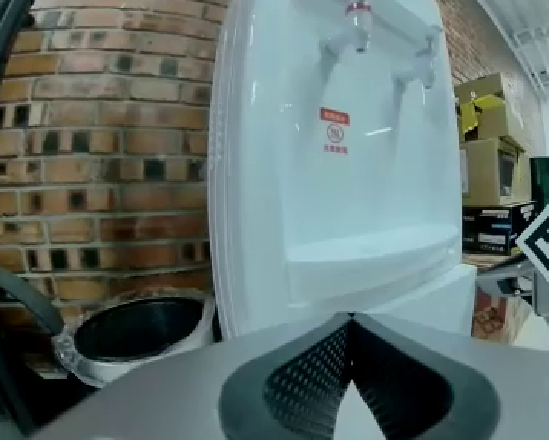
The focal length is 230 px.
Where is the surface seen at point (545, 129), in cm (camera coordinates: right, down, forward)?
(465.9, -159.1, 206.5)

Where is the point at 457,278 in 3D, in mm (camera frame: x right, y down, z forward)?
(218, 79, 222)

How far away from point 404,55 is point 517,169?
31.84 inches

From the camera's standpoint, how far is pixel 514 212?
0.47 metres

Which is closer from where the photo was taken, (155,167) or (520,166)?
(155,167)

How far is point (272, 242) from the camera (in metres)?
0.16

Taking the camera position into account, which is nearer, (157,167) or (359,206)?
(359,206)

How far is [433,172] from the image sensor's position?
25.1 centimetres

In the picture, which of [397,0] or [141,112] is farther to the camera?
[141,112]

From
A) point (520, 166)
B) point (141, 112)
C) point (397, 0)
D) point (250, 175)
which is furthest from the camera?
point (520, 166)

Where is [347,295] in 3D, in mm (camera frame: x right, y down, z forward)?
(55, 61, 173)

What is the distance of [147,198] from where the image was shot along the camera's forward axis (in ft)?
1.64

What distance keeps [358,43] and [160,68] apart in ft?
1.65

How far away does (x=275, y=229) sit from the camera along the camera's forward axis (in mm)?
156

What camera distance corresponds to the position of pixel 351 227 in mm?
216

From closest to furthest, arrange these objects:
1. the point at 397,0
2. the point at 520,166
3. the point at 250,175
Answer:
the point at 250,175, the point at 397,0, the point at 520,166

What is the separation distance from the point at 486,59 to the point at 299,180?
2295mm

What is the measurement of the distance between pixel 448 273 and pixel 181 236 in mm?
514

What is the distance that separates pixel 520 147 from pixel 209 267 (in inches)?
44.27

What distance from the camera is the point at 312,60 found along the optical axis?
188 millimetres

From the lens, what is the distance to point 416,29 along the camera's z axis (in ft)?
0.69

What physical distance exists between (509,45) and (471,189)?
10.680 feet

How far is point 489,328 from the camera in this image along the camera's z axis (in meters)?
0.41
